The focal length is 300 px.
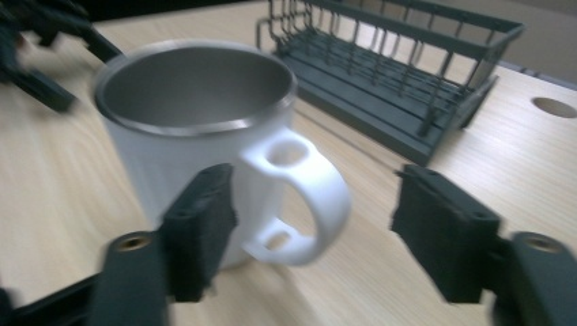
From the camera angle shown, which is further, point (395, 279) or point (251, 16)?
point (251, 16)

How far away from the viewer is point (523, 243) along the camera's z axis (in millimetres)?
63

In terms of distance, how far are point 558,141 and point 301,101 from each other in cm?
27.0

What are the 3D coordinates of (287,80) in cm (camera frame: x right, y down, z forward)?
(0.0, -4.0, 14.6)

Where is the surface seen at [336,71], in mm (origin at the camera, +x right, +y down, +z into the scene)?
(54, -102, 328)

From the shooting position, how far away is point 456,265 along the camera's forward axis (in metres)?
0.070

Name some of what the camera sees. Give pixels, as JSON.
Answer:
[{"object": "mug handle", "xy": [306, 204]}]

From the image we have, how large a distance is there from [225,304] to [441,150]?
23.2cm

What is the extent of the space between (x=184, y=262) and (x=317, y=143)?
213 mm

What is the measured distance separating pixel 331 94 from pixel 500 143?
176mm

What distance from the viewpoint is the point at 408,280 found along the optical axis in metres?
0.177

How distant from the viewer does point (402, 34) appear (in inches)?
8.68

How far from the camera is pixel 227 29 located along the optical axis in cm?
48.3

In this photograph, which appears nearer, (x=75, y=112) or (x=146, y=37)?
(x=75, y=112)

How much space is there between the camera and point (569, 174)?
0.265m

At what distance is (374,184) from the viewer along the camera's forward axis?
237mm

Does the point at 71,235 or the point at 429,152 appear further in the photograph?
the point at 429,152

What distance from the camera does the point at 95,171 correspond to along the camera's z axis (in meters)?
0.225
